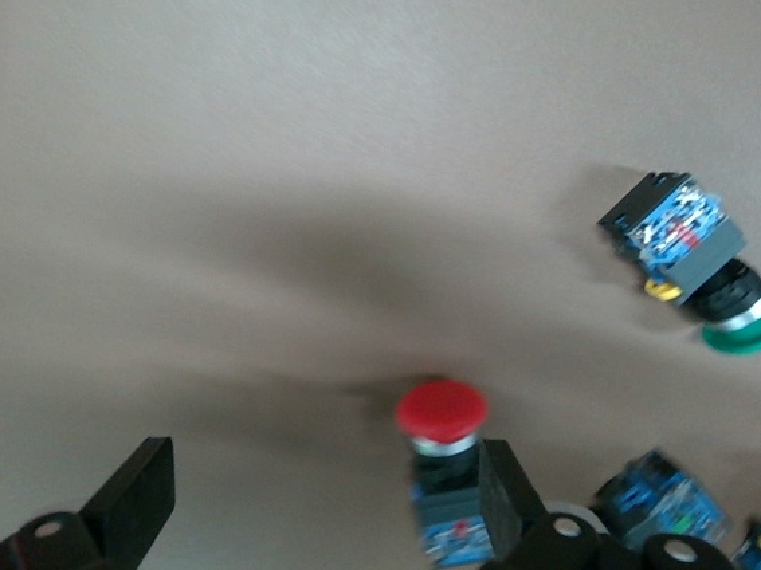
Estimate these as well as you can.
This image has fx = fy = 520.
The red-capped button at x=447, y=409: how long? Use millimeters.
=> 39 mm
